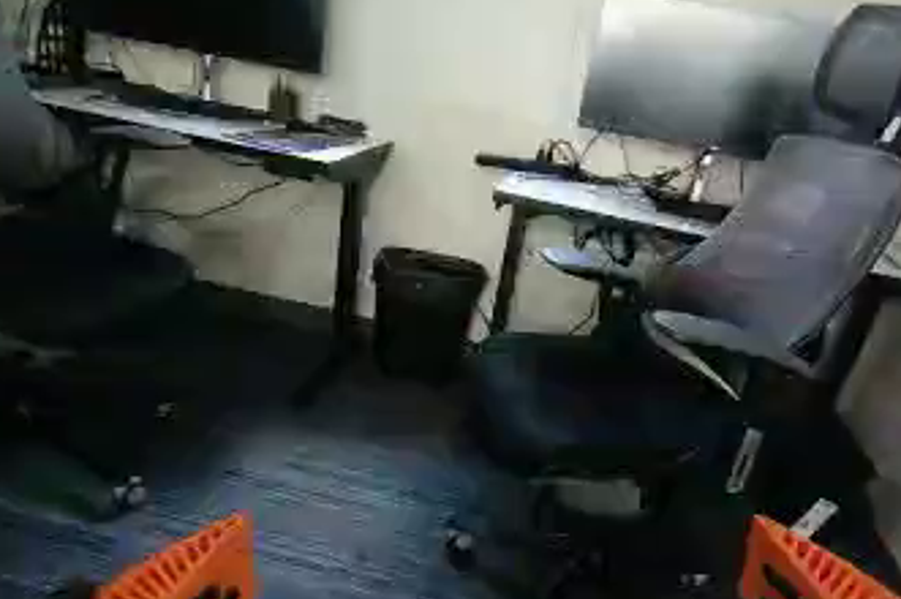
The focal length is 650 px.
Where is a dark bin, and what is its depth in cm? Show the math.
Location: (426, 289)
Endpoints: (415, 377), (432, 253)
Apparent size = sqrt((432 - 415)^2 + (377 - 253)^2) = 125 px
Physical size ≈ 43.7 cm
Distance from the camera = focal length * physical size / apparent size = 650 * 43.7 / 125 = 227.2 cm
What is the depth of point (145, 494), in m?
1.528
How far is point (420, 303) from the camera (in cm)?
217.0
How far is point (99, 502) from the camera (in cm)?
148.0
